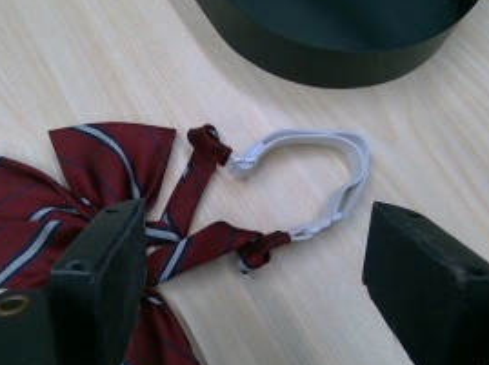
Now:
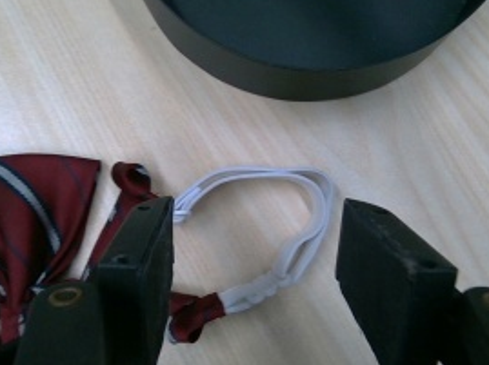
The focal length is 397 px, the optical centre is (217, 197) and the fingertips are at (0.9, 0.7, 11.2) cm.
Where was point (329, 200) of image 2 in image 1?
[367, 156]
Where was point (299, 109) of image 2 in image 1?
[334, 95]
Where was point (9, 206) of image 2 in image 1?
[104, 159]
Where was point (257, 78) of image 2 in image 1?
[303, 65]
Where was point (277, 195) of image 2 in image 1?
[321, 157]
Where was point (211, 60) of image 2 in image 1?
[266, 52]
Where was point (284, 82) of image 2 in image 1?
[322, 68]
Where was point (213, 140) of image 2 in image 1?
[266, 117]
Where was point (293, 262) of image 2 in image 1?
[342, 204]
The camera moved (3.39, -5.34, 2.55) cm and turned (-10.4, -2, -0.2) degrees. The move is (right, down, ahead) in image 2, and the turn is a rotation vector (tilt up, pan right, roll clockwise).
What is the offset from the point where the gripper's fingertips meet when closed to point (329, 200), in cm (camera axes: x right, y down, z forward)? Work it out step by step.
Same point in image 1: (367, 156)
Lens distortion: small
Without the rotation = (367, 156) rotated by (10.4, 2, 0.2) degrees = (389, 80)
Disparity in y = 80 - 200 = -120 px
Pixels from centre = 80 - 197 = -117 px
Depth = (focal length · move down - pixels from centre · move ahead) / disparity = (397 · (-5.34) - (-117) · 2.55) / (-120) = (-2119.98 - (-298.35)) / (-120) = -1821.63 / (-120) = 15.2 cm
Right of the camera = (x - centre x) · depth / focal length = (329 - 217) · 15.2 / 397 = 4.3 cm
Down from the camera = (y - centre y) · depth / focal length = (200 - 197) · 15.2 / 397 = 0.1 cm
Offset = (right, down, depth) - fingertips = (4.3, 0.1, 15.2) - (0.9, 0.7, 11.2) = (3.4, -0.6, 4.0) cm
Is that point where the fingertips would close? no
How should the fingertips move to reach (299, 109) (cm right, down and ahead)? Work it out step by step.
Same point in image 1: (334, 95)
Lens distortion: small
Without the rotation = (334, 95) rotated by (10.4, 2, 0.2) degrees = (358, 12)
Disparity in y = 12 - 109 = -97 px
Pixels from centre = 12 - 197 = -185 px
Depth = (focal length · move down - pixels from centre · move ahead) / disparity = (397 · (-5.34) - (-185) · 2.55) / (-97) = (-2119.98 - (-471.75)) / (-97) = -1648.23 / (-97) = 17.0 cm
Right of the camera = (x - centre x) · depth / focal length = (299 - 217) · 17.0 / 397 = 3.5 cm
Down from the camera = (y - centre y) · depth / focal length = (109 - 197) · 17.0 / 397 = -3.8 cm
Offset = (right, down, depth) - fingertips = (3.5, -3.8, 17.0) - (0.9, 0.7, 11.2) = (2.6, -4.5, 5.8) cm
Is that point where the fingertips would close? no
